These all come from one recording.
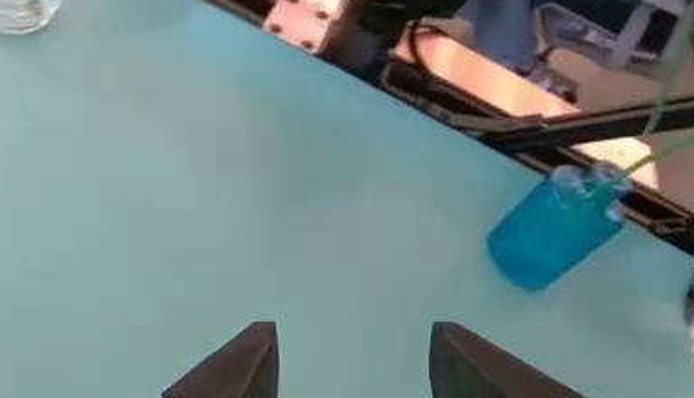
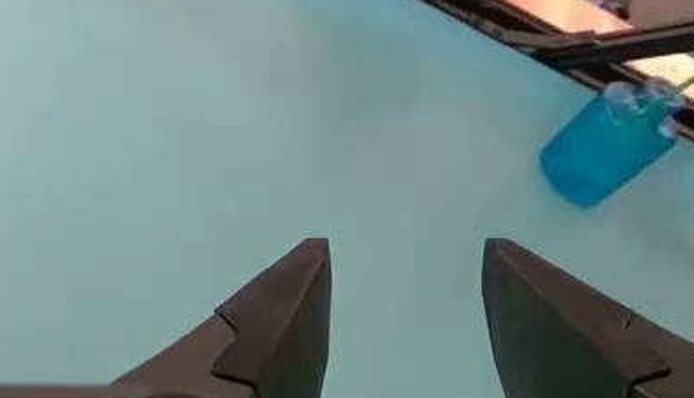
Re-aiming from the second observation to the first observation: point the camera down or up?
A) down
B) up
B
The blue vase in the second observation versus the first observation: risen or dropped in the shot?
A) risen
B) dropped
A
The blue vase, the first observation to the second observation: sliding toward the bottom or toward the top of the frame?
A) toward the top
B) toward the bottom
A
